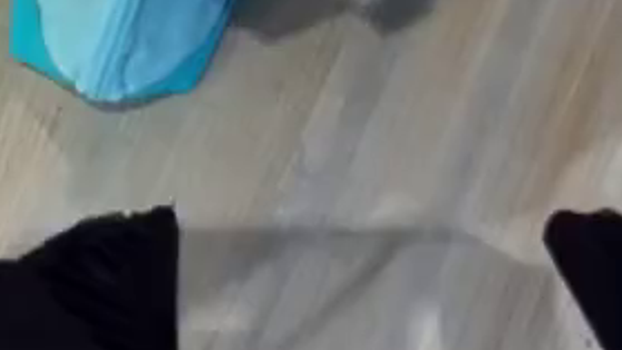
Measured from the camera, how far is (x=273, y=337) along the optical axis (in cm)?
31.9

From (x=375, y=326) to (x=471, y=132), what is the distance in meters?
0.09

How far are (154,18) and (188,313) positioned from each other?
116 mm

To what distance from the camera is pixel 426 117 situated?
0.34 metres

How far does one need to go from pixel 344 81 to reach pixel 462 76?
4.9 centimetres

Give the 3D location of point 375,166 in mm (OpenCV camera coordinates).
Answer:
(25, -4, 337)

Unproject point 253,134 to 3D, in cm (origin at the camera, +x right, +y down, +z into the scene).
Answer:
(-2.4, -1.6, 33.1)

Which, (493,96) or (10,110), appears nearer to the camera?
(10,110)

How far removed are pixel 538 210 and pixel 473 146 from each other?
3.6 cm

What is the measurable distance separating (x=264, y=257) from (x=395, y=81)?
3.58 inches

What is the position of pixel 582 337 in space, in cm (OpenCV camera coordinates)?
(10.4, 6.3, 33.7)

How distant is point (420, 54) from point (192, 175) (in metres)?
0.11

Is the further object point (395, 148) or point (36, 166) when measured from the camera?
point (395, 148)

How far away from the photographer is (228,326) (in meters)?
0.32

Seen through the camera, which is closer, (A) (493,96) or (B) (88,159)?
(B) (88,159)

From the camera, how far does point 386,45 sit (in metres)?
0.35

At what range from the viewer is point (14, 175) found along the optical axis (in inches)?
12.34

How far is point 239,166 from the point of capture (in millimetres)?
328

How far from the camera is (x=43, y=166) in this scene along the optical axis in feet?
1.04

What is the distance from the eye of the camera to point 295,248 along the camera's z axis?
326 millimetres

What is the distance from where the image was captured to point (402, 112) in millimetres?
342
